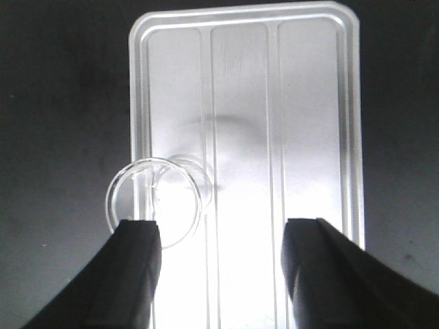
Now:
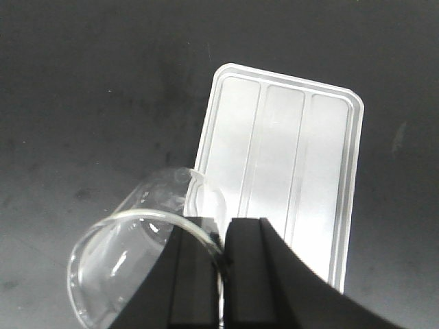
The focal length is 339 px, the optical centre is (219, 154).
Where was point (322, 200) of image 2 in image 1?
[317, 174]
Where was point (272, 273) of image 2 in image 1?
on the gripper
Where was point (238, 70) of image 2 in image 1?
[163, 20]
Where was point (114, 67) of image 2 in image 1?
[10, 63]
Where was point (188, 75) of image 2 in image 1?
[101, 46]
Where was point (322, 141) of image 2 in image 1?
[305, 89]
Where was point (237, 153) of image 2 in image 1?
[187, 137]
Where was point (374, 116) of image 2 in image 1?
[380, 28]
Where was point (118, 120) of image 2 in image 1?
[31, 130]
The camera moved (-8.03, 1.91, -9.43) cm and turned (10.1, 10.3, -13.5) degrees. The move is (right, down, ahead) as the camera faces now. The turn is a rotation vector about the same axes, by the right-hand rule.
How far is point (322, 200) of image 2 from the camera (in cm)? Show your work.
Match in image 1: (317, 174)
Lens distortion: small
Corrected for the turn = (317, 174) rotated by (-10.1, -10.3, 13.5) degrees = (242, 249)
Parallax in x = 242 − 322 = -80 px
Pixels from centre = 242 − 219 = 23 px
Depth = (focal length × move right − pixels from centre × move ahead) / parallax = (339 × (-8.03) − 23 × (-9.43)) / (-80) = (-2722.17 − (-216.89)) / (-80) = -2505.28 / (-80) = 31.3 cm
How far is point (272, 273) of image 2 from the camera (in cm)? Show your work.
Match in image 1: it moves with the camera, so can't triangulate
Estimated depth ≈ 8.3 cm
